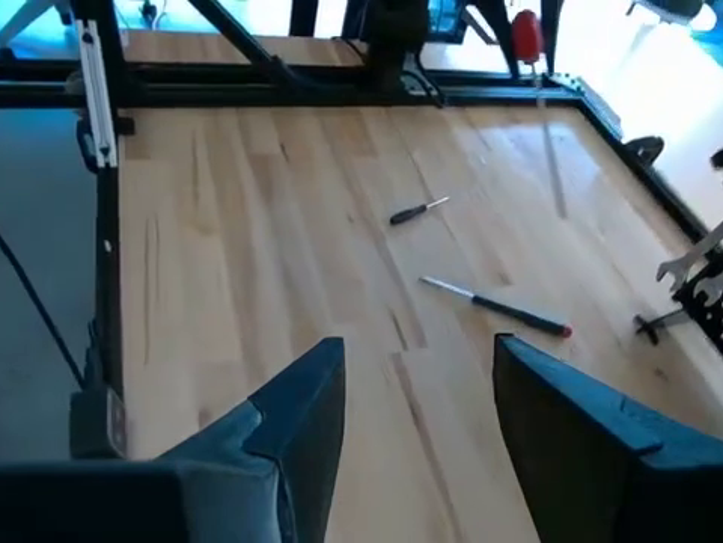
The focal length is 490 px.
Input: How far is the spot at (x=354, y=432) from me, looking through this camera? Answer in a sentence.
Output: Seen from the camera, the spot at (x=354, y=432) lies at a depth of 41.3 cm.
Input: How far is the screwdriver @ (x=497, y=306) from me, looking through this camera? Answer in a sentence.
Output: Seen from the camera, the screwdriver @ (x=497, y=306) lies at a depth of 52.3 cm.
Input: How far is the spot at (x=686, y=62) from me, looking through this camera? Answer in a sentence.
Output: Seen from the camera, the spot at (x=686, y=62) lies at a depth of 120.3 cm.
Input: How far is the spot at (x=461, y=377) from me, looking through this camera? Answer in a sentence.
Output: Seen from the camera, the spot at (x=461, y=377) lies at a depth of 46.5 cm.
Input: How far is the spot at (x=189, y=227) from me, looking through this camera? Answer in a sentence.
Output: Seen from the camera, the spot at (x=189, y=227) lies at a depth of 51.5 cm.
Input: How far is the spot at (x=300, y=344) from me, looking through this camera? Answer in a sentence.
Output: Seen from the camera, the spot at (x=300, y=344) lies at a depth of 45.6 cm.
